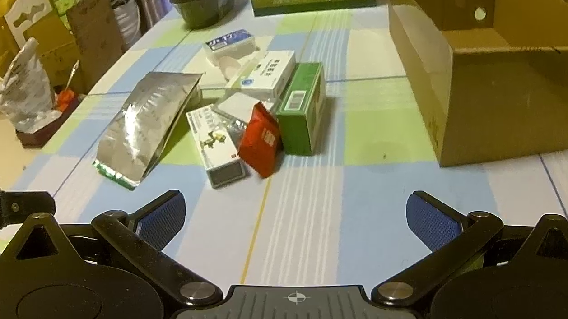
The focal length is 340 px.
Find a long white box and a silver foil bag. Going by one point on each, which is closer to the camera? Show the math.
Long white box: pixel (216, 150), depth ≈ 35.7 cm
Silver foil bag: pixel (148, 118), depth ≈ 39.9 cm
Compare the depths: 35.7 < 39.9
Answer: long white box
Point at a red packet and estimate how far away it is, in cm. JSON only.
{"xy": [262, 145], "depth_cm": 34.7}
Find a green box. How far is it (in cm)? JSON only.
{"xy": [303, 100], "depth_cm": 35.9}
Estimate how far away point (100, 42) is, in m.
1.301
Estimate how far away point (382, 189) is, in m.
0.317
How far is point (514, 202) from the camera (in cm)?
26.7
